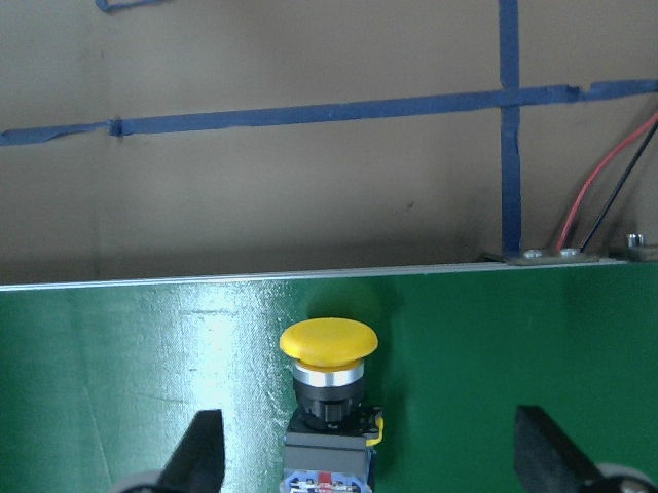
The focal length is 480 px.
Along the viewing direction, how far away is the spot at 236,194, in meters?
0.291 meters
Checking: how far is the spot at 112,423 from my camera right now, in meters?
0.236 meters
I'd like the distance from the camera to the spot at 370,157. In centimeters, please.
27.8 centimeters
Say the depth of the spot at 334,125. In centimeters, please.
28.0 centimeters
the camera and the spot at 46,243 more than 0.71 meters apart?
no
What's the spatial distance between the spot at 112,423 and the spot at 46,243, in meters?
0.141 meters
